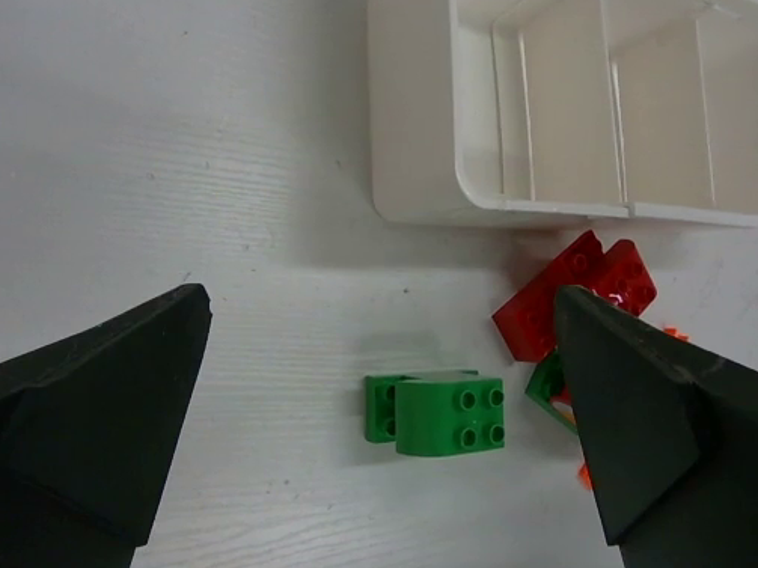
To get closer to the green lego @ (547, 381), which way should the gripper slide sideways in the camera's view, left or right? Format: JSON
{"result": "right"}
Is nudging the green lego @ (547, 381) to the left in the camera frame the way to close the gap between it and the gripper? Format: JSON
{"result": "yes"}
